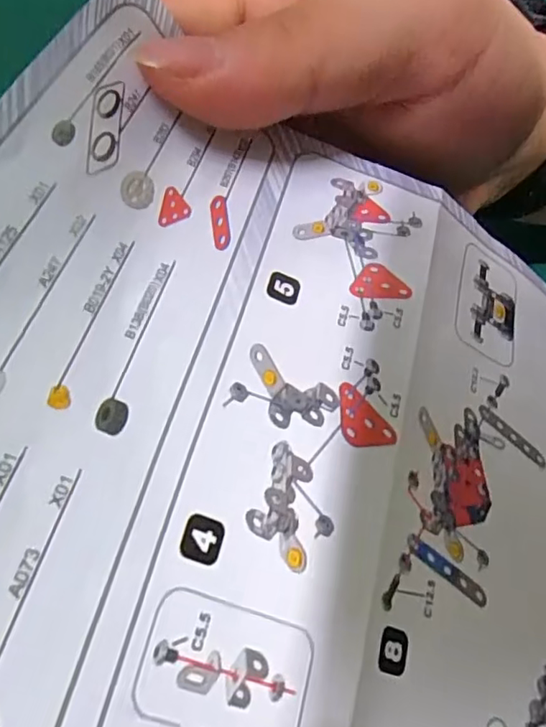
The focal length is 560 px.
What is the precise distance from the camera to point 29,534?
75 millimetres

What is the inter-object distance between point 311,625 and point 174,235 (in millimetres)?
66

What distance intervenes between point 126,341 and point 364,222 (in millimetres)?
56

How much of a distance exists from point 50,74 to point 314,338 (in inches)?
2.48

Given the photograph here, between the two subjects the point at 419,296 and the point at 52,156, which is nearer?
the point at 52,156

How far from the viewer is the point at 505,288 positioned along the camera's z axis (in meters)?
0.13

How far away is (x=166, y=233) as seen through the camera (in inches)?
3.84

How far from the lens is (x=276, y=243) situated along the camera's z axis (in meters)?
0.10

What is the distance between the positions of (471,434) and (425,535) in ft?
0.08

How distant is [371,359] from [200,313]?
0.03 m

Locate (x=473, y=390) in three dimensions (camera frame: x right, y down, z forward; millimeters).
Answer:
(42, 5, 118)

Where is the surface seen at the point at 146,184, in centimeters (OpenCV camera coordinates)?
(-2.3, -3.3, 9.8)

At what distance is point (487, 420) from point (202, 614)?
0.07m

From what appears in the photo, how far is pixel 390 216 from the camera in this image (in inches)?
4.60

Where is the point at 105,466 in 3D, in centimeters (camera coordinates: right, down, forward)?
(-2.3, 1.3, 8.2)

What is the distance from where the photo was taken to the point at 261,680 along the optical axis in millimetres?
84

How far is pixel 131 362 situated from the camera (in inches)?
3.48

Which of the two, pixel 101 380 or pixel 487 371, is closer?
pixel 101 380

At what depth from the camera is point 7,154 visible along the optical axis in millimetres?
80

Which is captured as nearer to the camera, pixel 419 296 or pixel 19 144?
pixel 19 144

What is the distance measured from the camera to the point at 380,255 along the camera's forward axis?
0.369 feet
